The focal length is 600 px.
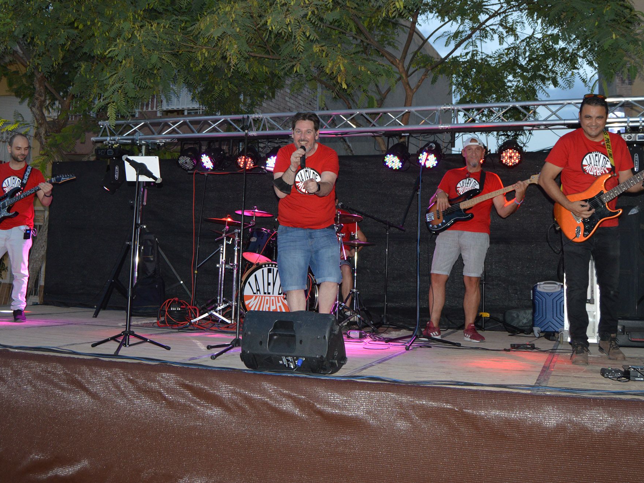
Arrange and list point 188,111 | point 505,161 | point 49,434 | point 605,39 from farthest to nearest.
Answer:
1. point 188,111
2. point 505,161
3. point 605,39
4. point 49,434

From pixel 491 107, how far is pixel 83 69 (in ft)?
16.7

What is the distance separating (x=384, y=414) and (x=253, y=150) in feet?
19.2

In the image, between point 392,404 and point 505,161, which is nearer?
point 392,404

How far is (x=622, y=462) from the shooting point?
232 centimetres

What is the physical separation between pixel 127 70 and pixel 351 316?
3.62 meters

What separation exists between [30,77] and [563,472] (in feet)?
36.3

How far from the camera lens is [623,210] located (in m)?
6.24

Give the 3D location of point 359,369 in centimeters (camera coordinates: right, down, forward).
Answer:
(23, 79, 369)

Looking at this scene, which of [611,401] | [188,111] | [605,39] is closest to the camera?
[611,401]

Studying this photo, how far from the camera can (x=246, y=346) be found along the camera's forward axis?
129 inches

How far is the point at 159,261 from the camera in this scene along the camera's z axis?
317 inches

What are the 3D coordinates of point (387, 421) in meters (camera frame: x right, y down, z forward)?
(0.29, 0.80, 2.64)

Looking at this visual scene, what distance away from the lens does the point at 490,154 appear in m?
7.40

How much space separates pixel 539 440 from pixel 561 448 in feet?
0.28

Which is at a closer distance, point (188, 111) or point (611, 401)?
point (611, 401)

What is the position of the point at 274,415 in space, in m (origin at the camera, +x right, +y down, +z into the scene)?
(-0.23, 0.82, 2.82)

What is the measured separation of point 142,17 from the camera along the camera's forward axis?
7.49 meters

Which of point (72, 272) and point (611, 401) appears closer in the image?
point (611, 401)

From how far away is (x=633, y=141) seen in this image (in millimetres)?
6648

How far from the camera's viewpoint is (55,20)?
7497mm

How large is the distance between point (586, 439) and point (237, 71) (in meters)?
8.09

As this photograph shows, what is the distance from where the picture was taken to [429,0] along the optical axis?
401 inches
